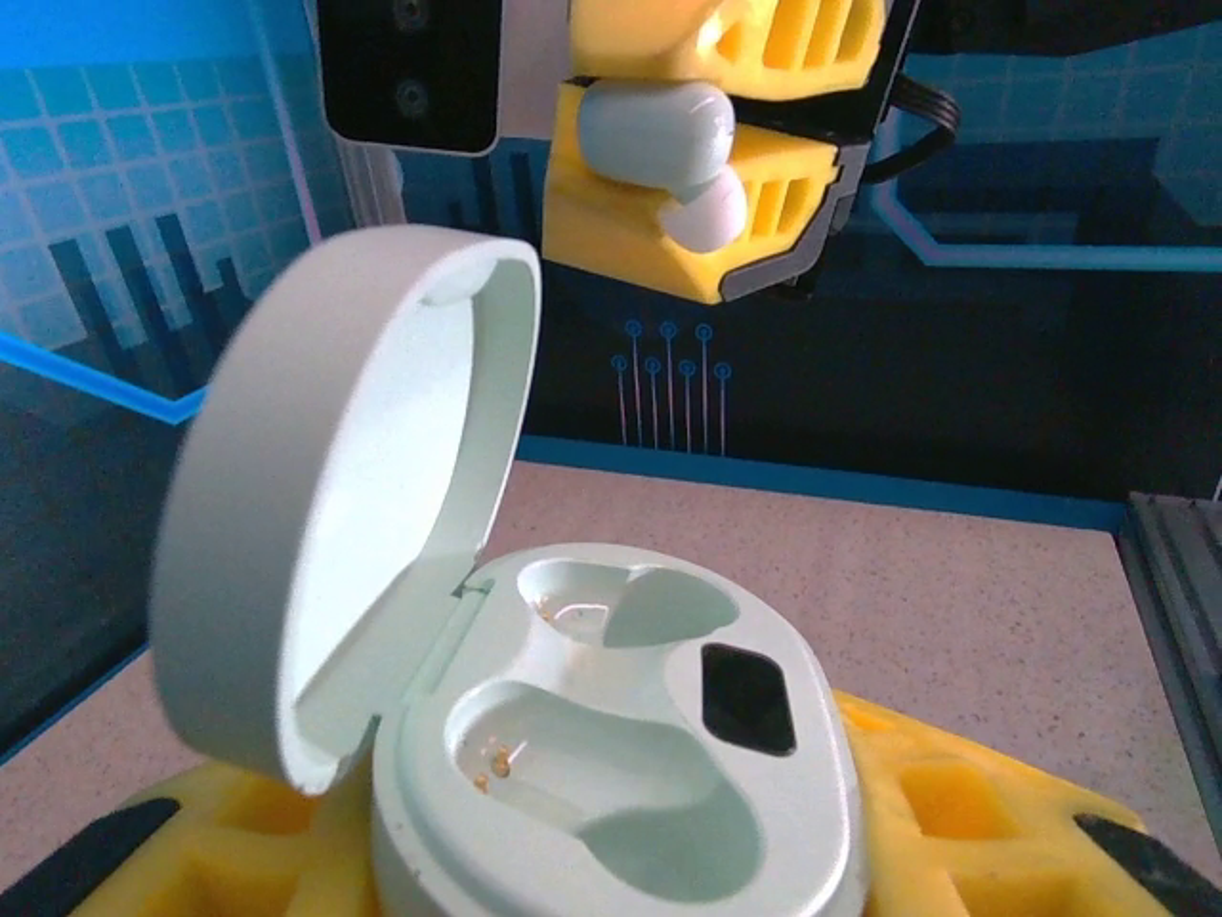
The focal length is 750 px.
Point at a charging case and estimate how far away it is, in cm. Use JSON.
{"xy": [600, 734], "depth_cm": 6.2}
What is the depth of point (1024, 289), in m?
0.597
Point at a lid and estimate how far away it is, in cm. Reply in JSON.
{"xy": [371, 323], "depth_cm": 4.6}
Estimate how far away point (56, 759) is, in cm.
48.8
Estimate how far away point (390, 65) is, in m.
0.169
